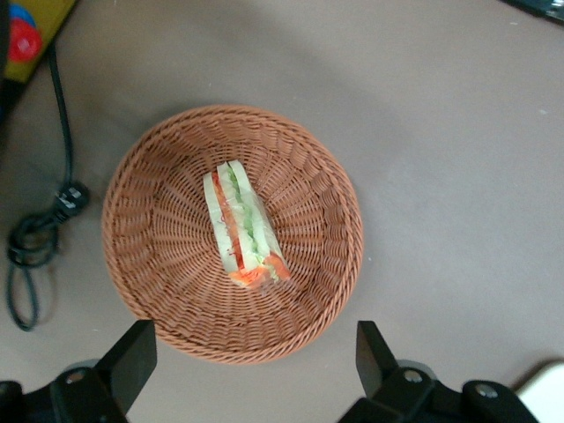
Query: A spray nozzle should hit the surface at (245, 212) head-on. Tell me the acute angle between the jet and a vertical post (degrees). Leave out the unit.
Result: 54
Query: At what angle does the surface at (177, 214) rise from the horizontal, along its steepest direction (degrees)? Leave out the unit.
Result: 4
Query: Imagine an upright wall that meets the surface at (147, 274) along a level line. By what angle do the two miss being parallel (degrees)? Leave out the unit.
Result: 32
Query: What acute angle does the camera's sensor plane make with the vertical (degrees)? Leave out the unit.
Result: 80
